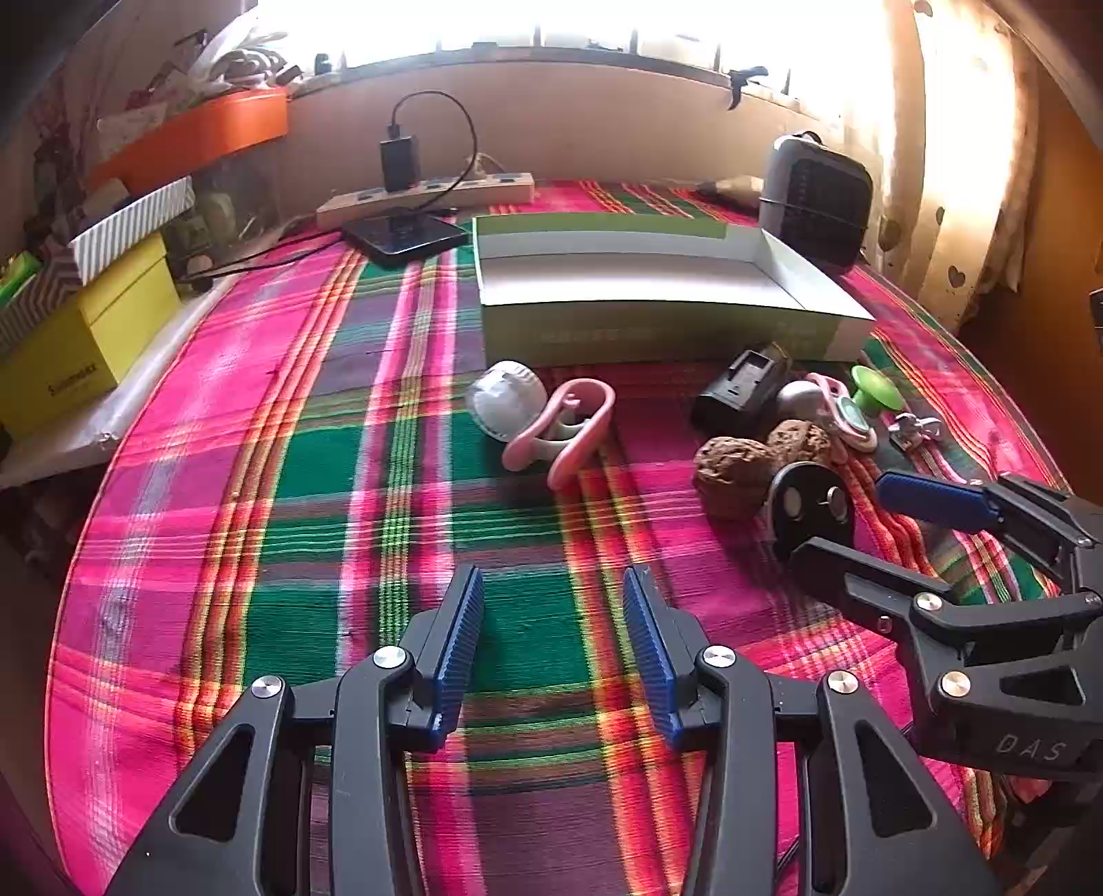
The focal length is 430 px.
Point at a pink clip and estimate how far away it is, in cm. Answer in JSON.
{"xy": [553, 437], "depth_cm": 15.8}
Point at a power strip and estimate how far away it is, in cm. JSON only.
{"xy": [500, 188], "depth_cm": 39.0}
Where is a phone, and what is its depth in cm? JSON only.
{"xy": [392, 240], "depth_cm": 30.2}
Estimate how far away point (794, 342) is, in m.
0.206
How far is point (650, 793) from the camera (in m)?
0.087
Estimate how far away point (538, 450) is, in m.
0.152
